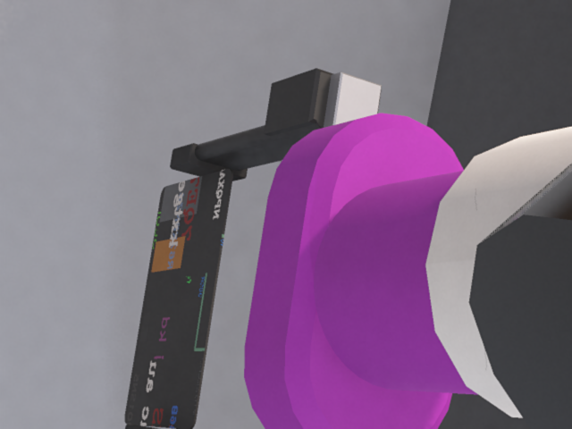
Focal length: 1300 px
Of pixel (x=513, y=17) and the card at pixel (x=179, y=302), the camera is farther from pixel (x=513, y=17).
From the look of it, pixel (x=160, y=216) is 46.8 cm from the camera.
Of pixel (x=571, y=37) and pixel (x=229, y=265), the lower depth value goes to pixel (x=571, y=37).
The card at pixel (x=179, y=302) and pixel (x=521, y=172) sit about 20.4 cm from each other.
Relative to the camera, pixel (x=493, y=138) is deeper than pixel (x=521, y=172) by 88.0 cm.
Seen from the camera, pixel (x=117, y=170) lies at a depth of 172.0 cm.
